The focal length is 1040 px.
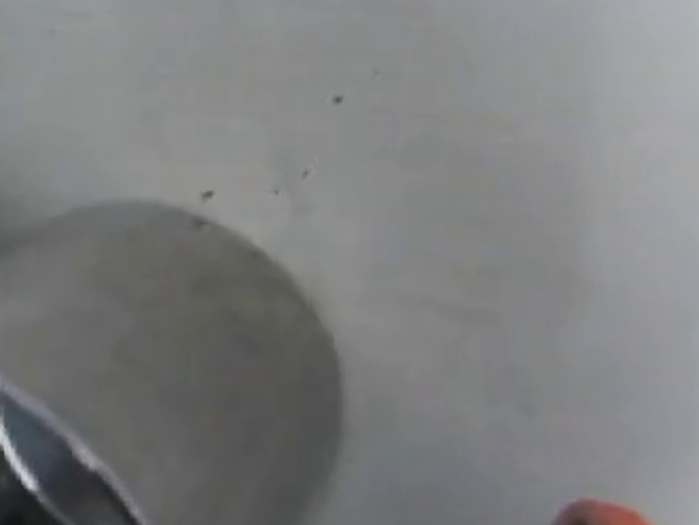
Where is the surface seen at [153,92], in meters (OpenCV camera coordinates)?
(-0.036, -0.032, 0.194)

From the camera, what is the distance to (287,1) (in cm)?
18.2

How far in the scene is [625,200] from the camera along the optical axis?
177mm

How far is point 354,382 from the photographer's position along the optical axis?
0.20 m

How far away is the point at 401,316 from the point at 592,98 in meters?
0.05

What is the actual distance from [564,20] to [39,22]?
0.10 meters

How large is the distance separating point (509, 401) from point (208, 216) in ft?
0.22

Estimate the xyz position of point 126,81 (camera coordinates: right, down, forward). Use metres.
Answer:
(-0.042, -0.034, 0.194)

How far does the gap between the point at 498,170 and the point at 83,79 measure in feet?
0.26

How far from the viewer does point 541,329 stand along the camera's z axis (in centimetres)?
18.7

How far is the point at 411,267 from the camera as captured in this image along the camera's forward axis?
19.1 cm

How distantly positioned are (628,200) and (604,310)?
2.0 cm

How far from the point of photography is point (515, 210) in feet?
0.60

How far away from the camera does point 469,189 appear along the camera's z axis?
184 mm

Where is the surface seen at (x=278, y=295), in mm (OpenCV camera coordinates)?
(-13, 6, 189)

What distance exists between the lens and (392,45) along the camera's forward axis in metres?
0.18

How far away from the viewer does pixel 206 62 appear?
0.19m
